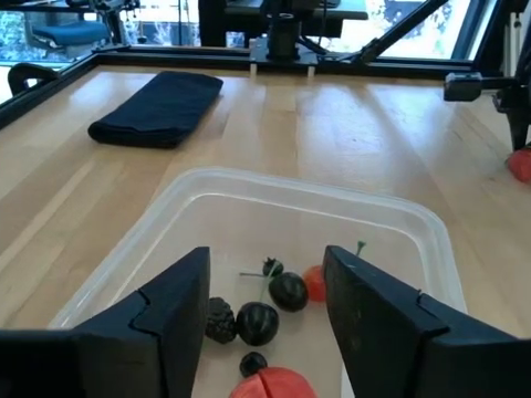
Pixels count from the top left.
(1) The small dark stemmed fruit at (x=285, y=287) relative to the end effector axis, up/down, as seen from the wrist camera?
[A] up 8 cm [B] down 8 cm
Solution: [B] down 8 cm
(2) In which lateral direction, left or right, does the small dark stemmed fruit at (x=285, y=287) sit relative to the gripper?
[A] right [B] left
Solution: [A] right
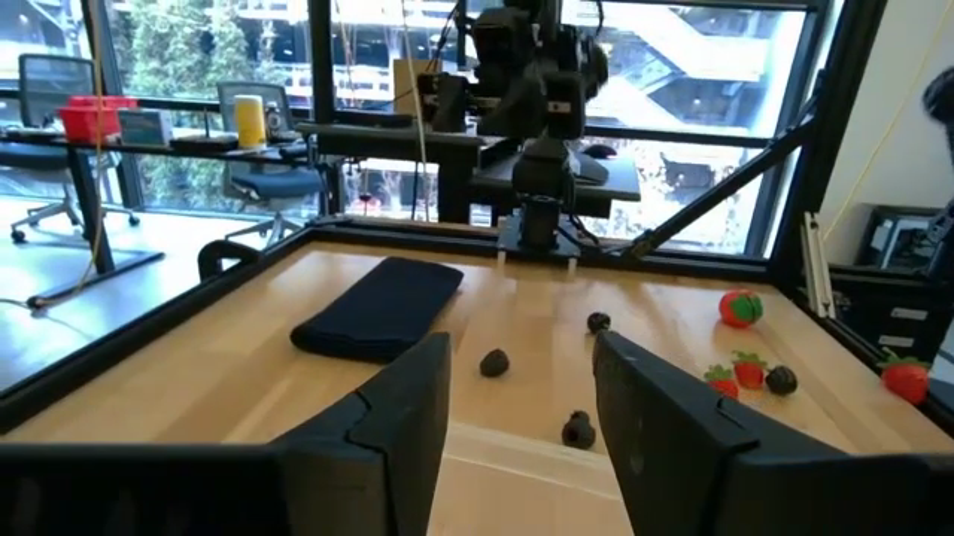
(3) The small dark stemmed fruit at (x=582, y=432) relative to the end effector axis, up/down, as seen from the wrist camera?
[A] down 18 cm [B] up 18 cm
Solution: [A] down 18 cm
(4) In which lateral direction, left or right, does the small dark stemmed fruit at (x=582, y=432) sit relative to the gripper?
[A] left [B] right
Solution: [B] right
